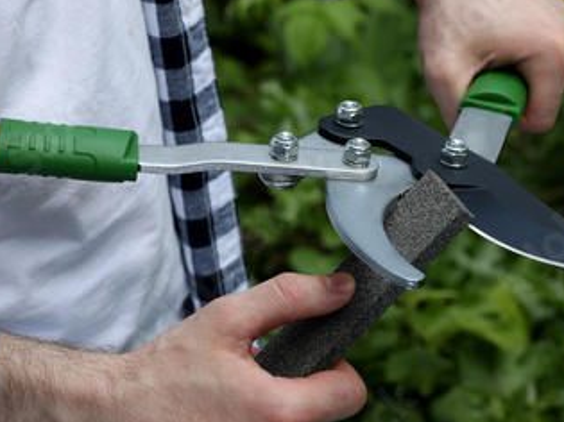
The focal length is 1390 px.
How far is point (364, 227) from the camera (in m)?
0.640
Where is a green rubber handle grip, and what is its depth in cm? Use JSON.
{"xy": [67, 151], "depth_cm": 64.5}
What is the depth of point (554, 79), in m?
0.790
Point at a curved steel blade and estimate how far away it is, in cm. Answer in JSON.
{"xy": [486, 195], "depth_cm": 66.9}
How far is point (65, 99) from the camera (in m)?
0.702
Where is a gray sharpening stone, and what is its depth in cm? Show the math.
Pixel: (373, 290)
Edges: (283, 376), (453, 195)
Apparent span = √((453 − 283)² + (376 − 195)²) = 248 px
Real span ≈ 11.6 cm
Distance from the camera = focal length × real span / apparent span = 1390 × 11.6 / 248 = 65.0 cm
